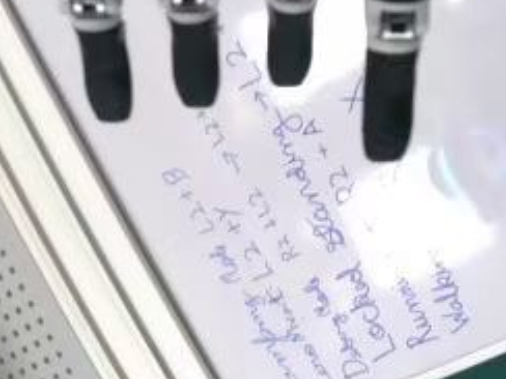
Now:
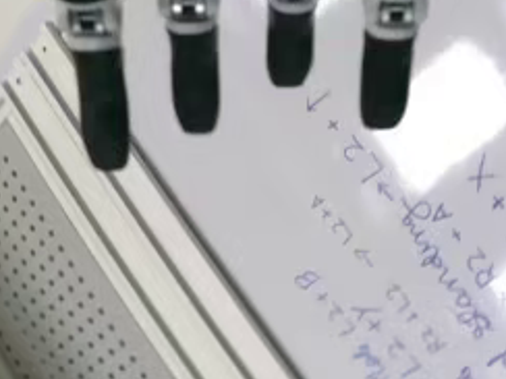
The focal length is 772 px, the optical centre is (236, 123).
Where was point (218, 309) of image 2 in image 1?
[83, 195]
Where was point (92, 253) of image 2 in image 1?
out of view
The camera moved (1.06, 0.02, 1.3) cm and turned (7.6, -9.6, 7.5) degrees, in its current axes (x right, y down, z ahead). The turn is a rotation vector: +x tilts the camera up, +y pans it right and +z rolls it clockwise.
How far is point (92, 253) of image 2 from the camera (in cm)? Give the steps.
Match in image 1: out of view, so can't triangulate
Estimated depth ~ 93.2 cm
